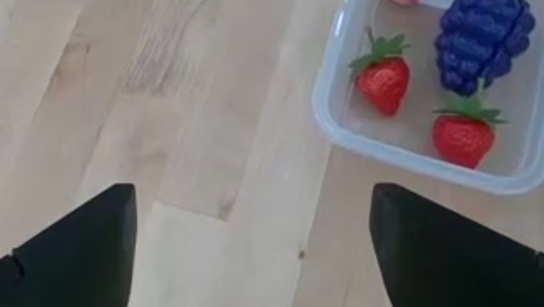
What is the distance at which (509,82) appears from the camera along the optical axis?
13.98 inches

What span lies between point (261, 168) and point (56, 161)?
0.423ft

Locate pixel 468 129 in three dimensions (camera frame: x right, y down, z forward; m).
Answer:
(0.106, -0.014, 0.312)

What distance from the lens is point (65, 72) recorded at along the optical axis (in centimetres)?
35.2

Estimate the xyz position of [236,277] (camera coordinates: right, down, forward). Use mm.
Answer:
(-21, 70, 317)

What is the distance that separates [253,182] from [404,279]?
24.0cm

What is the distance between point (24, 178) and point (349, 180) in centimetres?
20.1

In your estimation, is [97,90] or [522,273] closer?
[522,273]

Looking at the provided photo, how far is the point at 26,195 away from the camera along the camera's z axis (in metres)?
0.327

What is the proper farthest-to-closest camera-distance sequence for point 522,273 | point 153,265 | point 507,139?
point 507,139 → point 153,265 → point 522,273

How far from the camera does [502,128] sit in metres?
0.346

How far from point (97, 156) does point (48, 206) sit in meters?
0.042

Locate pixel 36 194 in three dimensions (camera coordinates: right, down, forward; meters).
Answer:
(-0.146, 0.025, 0.328)

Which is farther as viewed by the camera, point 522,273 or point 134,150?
point 134,150

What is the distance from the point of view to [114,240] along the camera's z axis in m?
0.086

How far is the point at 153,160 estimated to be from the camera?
1.103 ft

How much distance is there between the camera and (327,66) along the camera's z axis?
299 mm

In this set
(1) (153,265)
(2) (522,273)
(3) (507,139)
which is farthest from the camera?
(3) (507,139)

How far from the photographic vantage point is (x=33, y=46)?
35.7cm

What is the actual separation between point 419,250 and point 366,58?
252mm

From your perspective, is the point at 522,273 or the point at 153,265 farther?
the point at 153,265

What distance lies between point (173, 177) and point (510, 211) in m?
0.197

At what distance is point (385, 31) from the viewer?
0.365 meters
